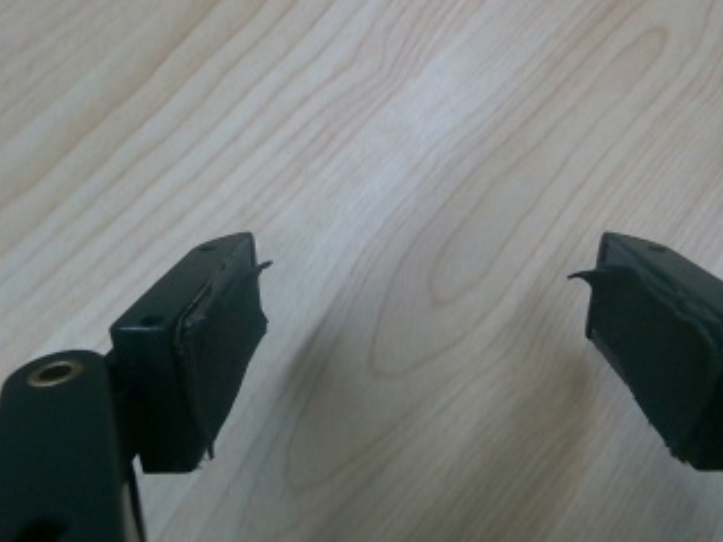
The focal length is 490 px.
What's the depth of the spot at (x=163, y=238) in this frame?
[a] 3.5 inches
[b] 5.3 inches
b
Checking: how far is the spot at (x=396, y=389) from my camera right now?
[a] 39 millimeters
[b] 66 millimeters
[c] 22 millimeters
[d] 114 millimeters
d
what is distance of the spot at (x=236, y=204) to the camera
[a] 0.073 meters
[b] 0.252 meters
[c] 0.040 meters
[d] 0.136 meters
d
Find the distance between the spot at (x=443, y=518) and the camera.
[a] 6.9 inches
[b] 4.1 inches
b
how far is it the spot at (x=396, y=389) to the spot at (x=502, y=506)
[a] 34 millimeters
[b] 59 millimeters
a
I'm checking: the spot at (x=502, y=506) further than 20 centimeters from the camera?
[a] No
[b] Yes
a
